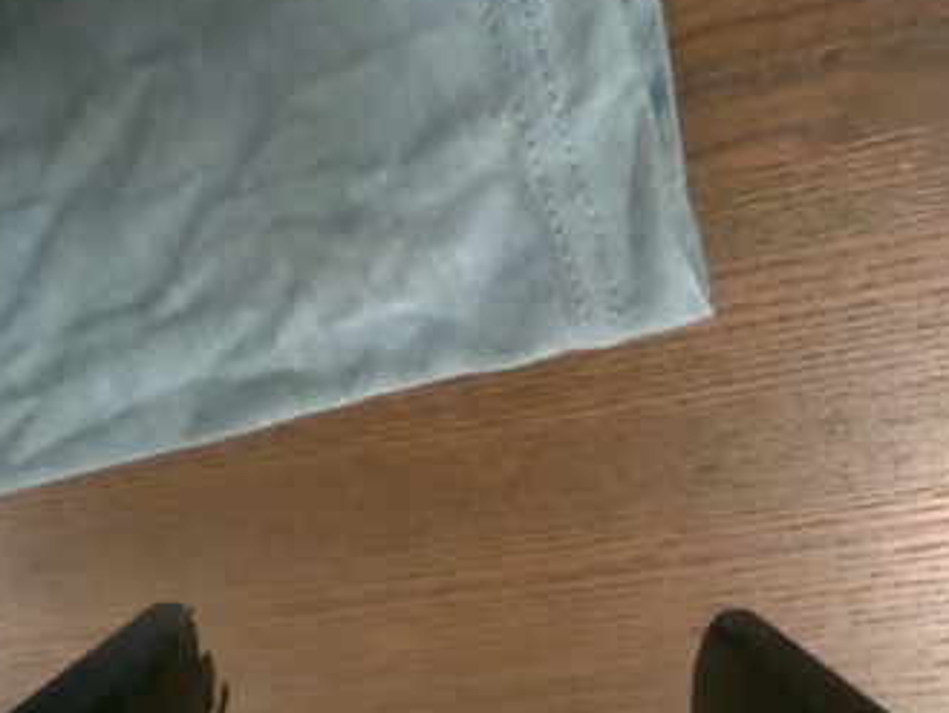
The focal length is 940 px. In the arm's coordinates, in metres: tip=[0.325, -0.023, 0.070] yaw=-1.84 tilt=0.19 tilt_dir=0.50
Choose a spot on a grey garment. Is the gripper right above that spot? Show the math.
Grey garment: pixel (105, 131)
Where the gripper would land: (507, 377)
Gap right in the picture ≈ -0.073 m
Gap up in the picture ≈ 0.043 m
Picture right, in the arm's axes = (cos(yaw), sin(yaw)) = (cos(-1.84), sin(-1.84)) = (-0.266, -0.964)
Picture up, in the arm's axes = (-sin(yaw), cos(yaw)) = (0.964, -0.266)
Move = gap right × picture right + gap up × picture up = -0.073 × (-0.266, -0.964) + 0.043 × (0.964, -0.266) = (0.061, 0.059) m
Goal = tip + move = (0.325, -0.023) + (0.061, 0.059) = (0.386, 0.036) m
Distance to move = √(0.061² + 0.059²) = 0.085 m
Lined up (within 0.02 m)? 0.085 ≥ 0.02, so no
